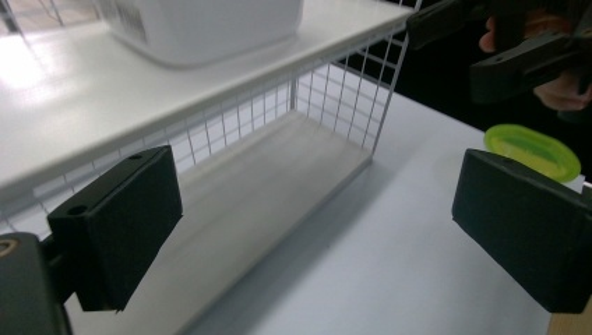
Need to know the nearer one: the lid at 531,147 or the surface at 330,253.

The surface at 330,253 is closer.

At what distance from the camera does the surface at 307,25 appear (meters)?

The depth is 0.244 meters.

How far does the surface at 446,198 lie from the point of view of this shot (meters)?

Roughly 0.386 meters.

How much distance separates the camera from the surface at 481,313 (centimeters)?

It's about 28.4 centimeters away.

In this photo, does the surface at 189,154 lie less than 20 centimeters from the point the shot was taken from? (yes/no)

no

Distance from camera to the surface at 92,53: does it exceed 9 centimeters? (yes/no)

yes

